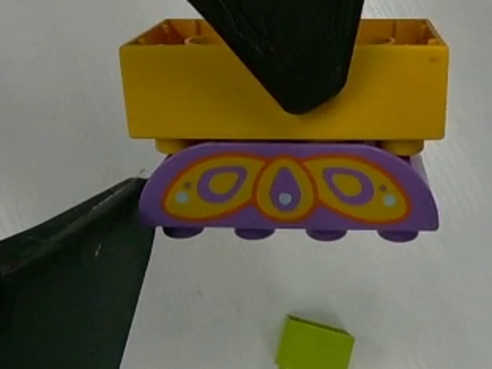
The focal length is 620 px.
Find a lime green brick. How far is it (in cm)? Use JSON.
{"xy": [317, 350], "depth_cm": 26.5}
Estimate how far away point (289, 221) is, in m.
0.125
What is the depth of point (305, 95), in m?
0.115
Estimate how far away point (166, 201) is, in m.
0.126
